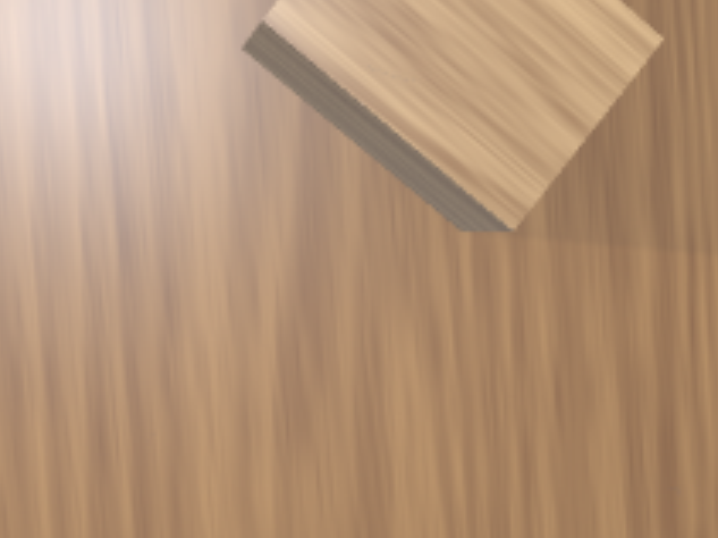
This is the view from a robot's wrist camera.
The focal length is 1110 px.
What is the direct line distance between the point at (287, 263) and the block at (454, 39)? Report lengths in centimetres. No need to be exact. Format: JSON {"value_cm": 4}
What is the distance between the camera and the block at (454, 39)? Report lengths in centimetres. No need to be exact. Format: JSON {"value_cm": 14}
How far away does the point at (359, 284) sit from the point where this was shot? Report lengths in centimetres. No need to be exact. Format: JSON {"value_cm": 16}
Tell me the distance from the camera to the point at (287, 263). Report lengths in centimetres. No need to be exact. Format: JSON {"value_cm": 16}
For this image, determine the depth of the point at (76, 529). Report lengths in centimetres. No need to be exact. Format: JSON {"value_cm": 15}
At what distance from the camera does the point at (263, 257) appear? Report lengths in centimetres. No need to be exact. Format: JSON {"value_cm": 16}
